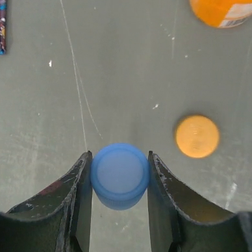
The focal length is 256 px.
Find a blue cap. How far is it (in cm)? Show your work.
Position in the image: (119, 175)
Opposite edges: (120, 143), (120, 210)
Apparent span = 210 − 143 = 67 px
Physical span ≈ 3.4 cm
Depth = focal length × physical span ÷ apparent span = 256 × 3.4 ÷ 67 = 13.0 cm
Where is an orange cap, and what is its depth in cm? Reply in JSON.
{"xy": [197, 136], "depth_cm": 23.0}
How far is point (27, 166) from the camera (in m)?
0.262
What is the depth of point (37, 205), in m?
0.076
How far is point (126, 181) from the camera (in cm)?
12.3
